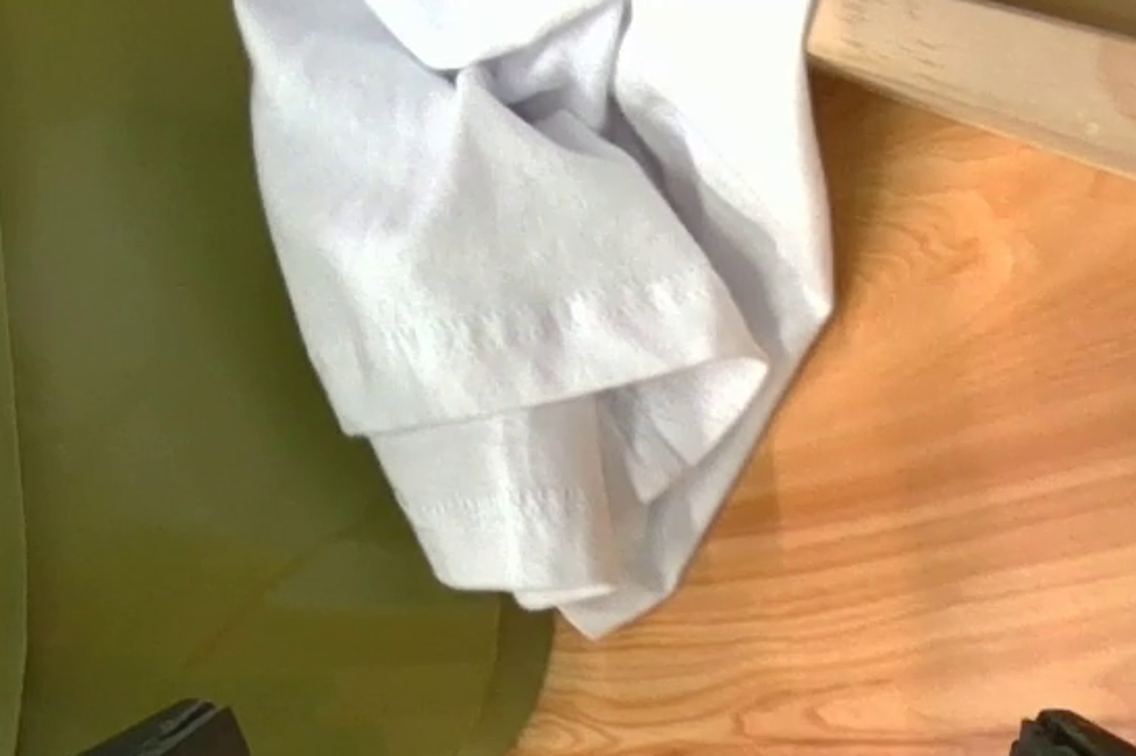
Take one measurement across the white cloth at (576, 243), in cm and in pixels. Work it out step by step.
Actual span ≈ 12.6 cm
Edges: (285, 271), (826, 220)
Span in the image = √((826 − 285)² + (271 − 220)²) = 543 px
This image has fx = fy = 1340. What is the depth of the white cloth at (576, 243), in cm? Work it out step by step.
Depth = focal length × actual span ÷ span in the image = 1340 × 12.6 ÷ 543 = 31.1 cm
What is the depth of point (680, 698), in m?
0.355
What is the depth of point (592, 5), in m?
0.289
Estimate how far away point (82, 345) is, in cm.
29.4
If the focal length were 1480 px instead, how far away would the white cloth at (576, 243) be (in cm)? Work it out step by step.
Depth = focal length × actual span ÷ span in the image = 1480 × 12.6 ÷ 543 = 34.3 cm
